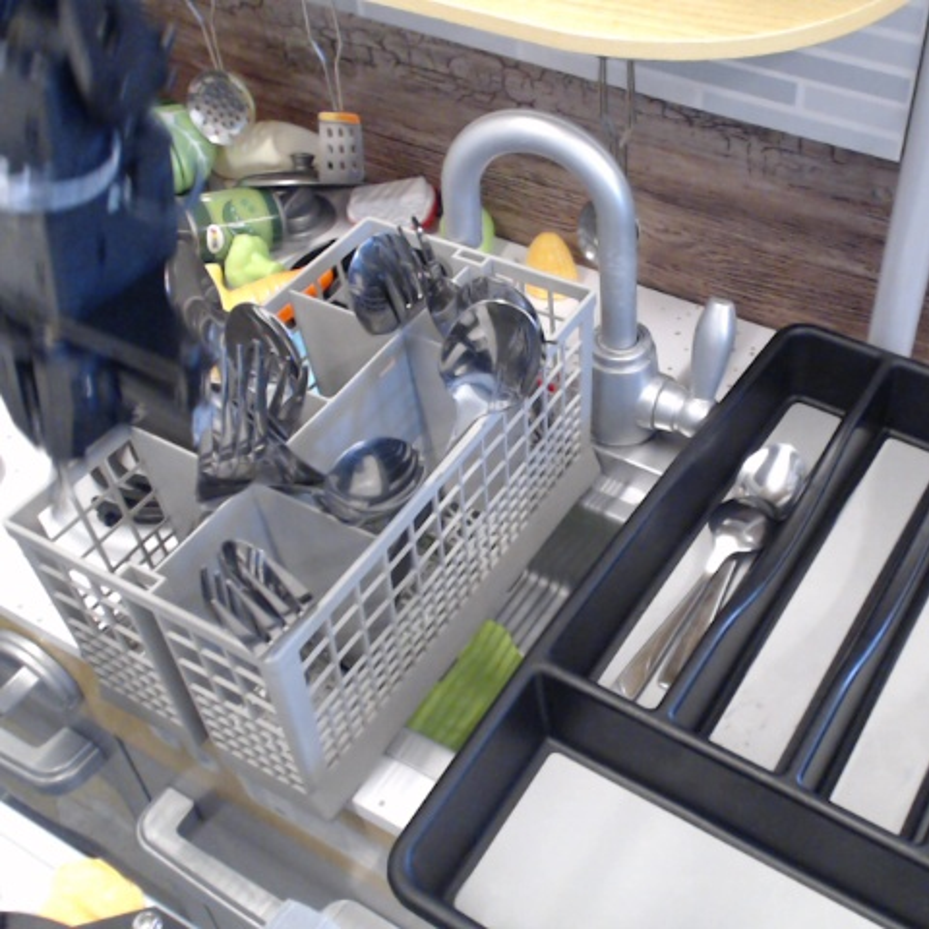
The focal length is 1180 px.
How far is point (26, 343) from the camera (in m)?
0.346
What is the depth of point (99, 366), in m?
0.341
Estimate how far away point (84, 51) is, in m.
0.265
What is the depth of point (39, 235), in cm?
30.4
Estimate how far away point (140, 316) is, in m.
0.335
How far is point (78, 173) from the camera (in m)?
0.297
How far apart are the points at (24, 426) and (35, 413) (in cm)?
0.7
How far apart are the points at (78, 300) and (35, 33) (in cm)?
7.4
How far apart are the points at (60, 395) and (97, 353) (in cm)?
1.9
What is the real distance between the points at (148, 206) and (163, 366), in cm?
4.6
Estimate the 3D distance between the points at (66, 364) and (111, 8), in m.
0.109
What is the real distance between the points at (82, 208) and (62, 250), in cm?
1.6
